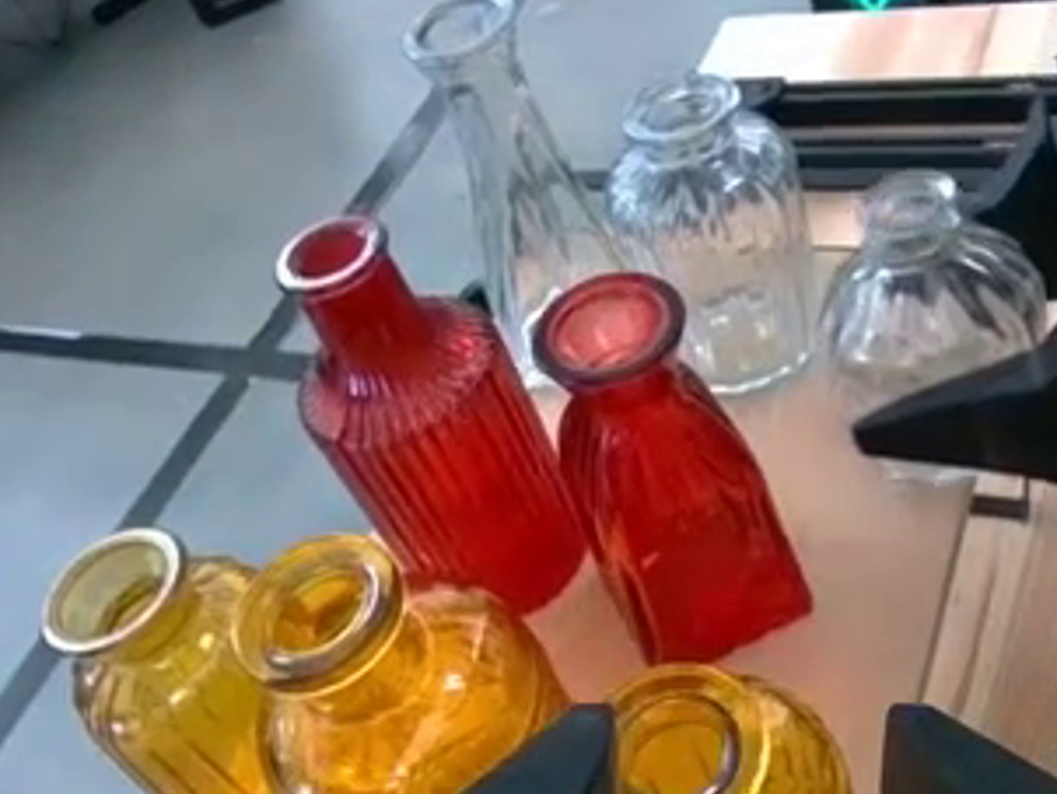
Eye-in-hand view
the red vase at (659, 463)_width: 1.7 inches
point-to-point distance the red vase at (659, 463)–the amber vase at (145, 599): 4.9 inches
the amber vase at (145, 599) depth estimate: 10.0 inches
